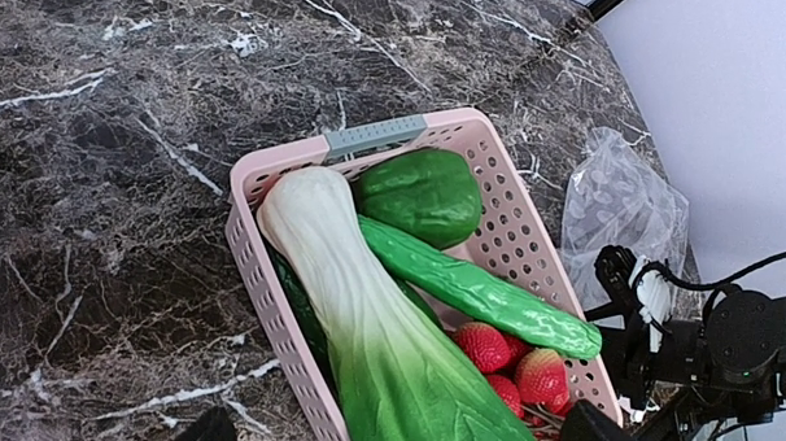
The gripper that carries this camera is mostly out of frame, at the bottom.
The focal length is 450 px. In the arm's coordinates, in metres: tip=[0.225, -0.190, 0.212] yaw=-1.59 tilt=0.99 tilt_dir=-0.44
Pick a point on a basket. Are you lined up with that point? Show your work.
Basket: at (510, 243)
Spot straight below the gripper: (234, 402)
Offset right in the picture ≈ 0.196 m
Offset up in the picture ≈ 0.124 m
Picture right, in the arm's axes = (cos(yaw), sin(yaw)) = (cos(-1.59), sin(-1.59)) = (-0.019, -1.000)
Picture up, in the arm's axes = (-sin(yaw), cos(yaw)) = (1.000, -0.019)
Move = offset right × picture right + offset up × picture up = 0.196 × (-0.019, -1.000) + 0.124 × (1.000, -0.019) = (0.120, -0.198) m
Goal = tip + move = (0.225, -0.190) + (0.120, -0.198) = (0.345, -0.388) m
Distance to move = √(0.120² + (-0.198)²) = 0.232 m
Lined up (within 0.02 m)? 0.232 ≥ 0.02, so no
